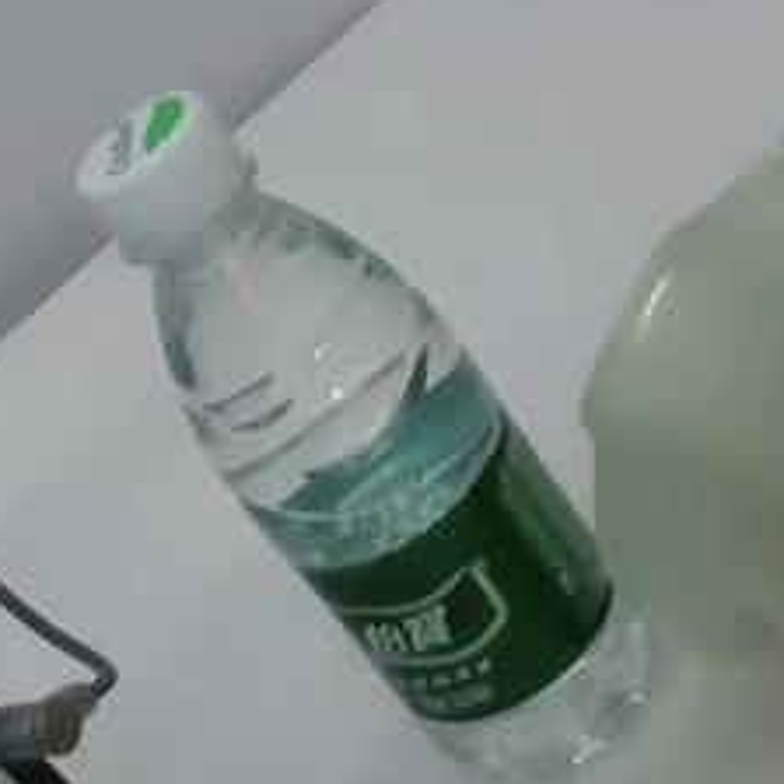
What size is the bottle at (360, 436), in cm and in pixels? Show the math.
Actual span ≈ 17.9 cm
Edge pixels: (127, 115), (594, 758)
Apparent span = sqrt((594 - 127)^2 + (758 - 115)^2) = 795 px
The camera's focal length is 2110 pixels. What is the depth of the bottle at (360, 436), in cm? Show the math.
Depth = focal length * actual span / apparent span = 2110 * 17.9 / 795 = 47.5 cm
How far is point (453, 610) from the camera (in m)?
0.457
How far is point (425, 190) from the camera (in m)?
0.745
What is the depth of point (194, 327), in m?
0.433
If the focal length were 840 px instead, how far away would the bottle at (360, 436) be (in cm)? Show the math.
Depth = focal length * actual span / apparent span = 840 * 17.9 / 795 = 18.9 cm
